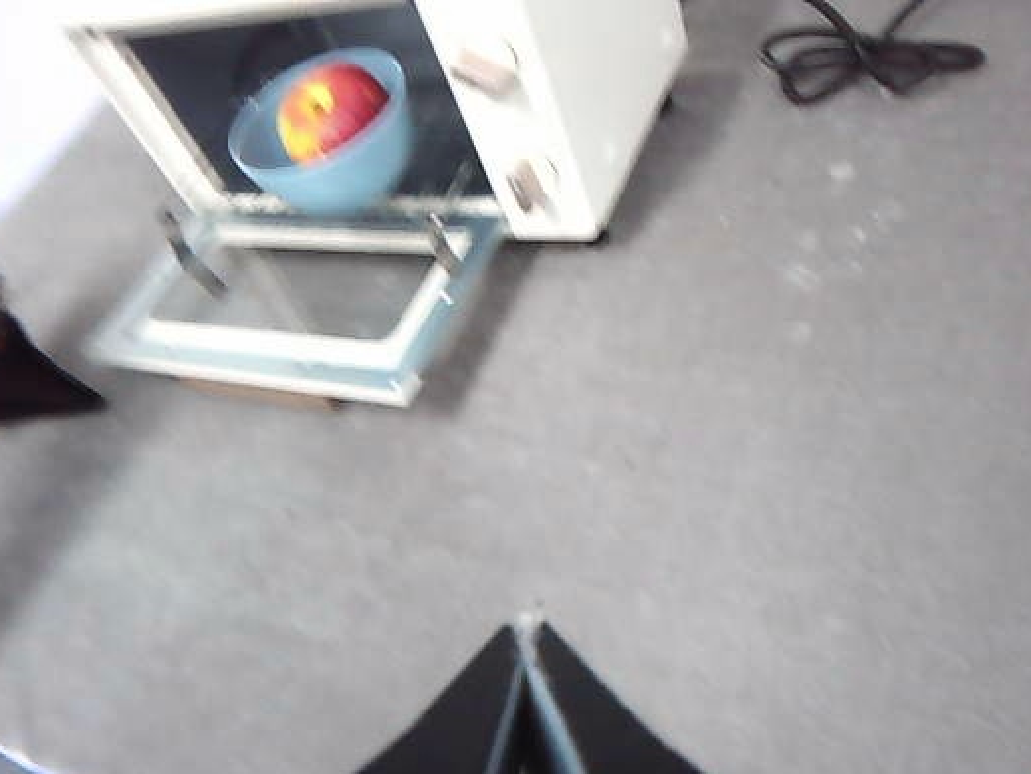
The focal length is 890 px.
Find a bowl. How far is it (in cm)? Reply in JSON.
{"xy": [320, 163], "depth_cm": 52.8}
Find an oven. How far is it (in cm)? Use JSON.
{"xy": [573, 82], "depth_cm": 52.6}
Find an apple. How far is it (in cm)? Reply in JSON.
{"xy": [332, 110], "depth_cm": 54.5}
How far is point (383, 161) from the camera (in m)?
0.551
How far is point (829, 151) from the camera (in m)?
0.605
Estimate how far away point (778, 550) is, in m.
0.447
